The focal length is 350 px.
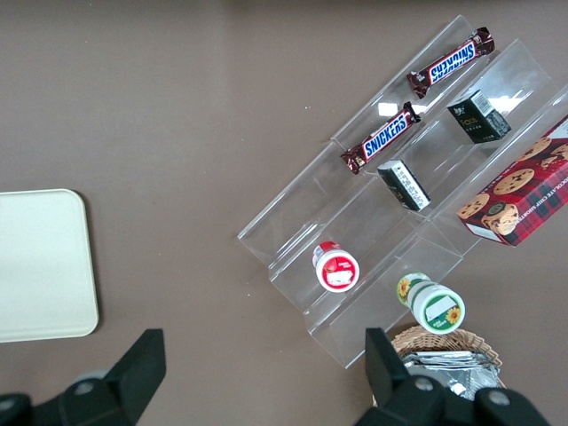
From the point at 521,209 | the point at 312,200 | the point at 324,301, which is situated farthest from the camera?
the point at 312,200

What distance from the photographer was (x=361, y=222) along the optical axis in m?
0.611

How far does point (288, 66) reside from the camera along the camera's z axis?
0.582m

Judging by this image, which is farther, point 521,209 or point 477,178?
point 477,178

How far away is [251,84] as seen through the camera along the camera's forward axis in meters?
0.583

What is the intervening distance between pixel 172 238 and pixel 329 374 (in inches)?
14.88

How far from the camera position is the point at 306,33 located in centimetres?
57.9

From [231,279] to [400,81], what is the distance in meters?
0.443

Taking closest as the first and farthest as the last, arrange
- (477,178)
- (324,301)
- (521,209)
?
(521,209), (477,178), (324,301)

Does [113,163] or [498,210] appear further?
[113,163]

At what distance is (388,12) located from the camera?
580 millimetres

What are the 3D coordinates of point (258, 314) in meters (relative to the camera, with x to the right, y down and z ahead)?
(-0.055, 0.187, 0.631)

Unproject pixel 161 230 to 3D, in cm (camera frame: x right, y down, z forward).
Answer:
(-22.1, 3.4, 60.8)

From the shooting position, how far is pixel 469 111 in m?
0.471

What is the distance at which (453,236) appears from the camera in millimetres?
541

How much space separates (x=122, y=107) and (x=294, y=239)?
359 mm

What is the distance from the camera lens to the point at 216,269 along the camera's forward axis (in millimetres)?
619

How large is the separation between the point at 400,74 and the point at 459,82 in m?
0.093

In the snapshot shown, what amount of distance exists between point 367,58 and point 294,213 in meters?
0.287

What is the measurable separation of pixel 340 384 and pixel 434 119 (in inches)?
19.69

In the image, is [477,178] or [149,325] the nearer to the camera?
[477,178]

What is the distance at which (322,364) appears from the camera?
64.8 centimetres

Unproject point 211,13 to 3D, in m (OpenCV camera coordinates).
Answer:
(-0.125, -0.316, 0.568)
